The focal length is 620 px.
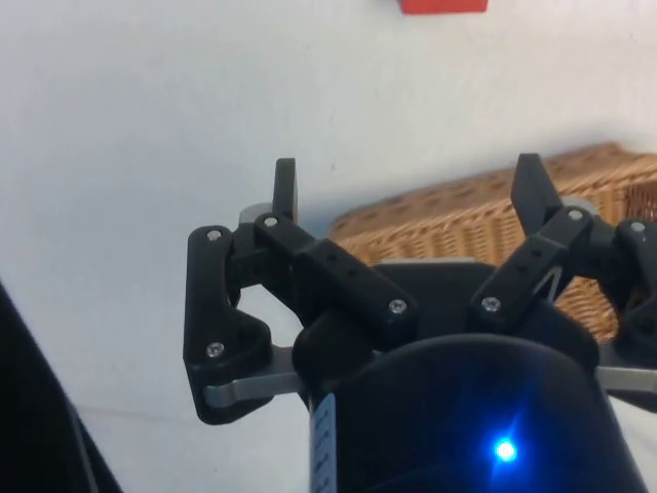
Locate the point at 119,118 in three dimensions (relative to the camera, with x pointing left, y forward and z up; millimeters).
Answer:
(151, 451, 100)

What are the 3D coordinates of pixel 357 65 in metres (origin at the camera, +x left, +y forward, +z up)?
(-0.019, 0.434, 0.133)

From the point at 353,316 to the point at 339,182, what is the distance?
36.3 cm

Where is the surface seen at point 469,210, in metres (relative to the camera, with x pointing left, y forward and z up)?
(-0.102, 0.458, 0.035)

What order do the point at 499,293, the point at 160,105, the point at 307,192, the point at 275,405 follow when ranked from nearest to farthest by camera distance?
the point at 499,293
the point at 160,105
the point at 307,192
the point at 275,405

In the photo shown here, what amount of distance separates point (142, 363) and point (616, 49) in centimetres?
50.2

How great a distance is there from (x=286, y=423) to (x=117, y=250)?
30.2 cm

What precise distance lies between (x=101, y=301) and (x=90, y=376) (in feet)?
0.37

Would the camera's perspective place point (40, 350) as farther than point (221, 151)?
Yes

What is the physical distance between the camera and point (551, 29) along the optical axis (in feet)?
1.40

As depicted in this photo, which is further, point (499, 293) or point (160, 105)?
point (160, 105)

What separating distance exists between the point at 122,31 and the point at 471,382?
37.8cm

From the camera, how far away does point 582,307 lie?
1.884 feet

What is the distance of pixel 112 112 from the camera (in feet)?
1.47

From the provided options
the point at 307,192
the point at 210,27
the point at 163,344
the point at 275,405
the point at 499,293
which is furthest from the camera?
the point at 275,405

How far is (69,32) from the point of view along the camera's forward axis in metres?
0.41

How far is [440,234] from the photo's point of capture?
0.52 meters

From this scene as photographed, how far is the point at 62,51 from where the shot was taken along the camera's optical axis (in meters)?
0.42

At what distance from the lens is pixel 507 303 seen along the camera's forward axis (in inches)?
5.30

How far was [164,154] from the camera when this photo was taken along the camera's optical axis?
0.47m

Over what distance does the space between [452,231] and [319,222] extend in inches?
4.38

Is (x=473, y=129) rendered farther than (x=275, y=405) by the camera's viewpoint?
No

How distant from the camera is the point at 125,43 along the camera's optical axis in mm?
416
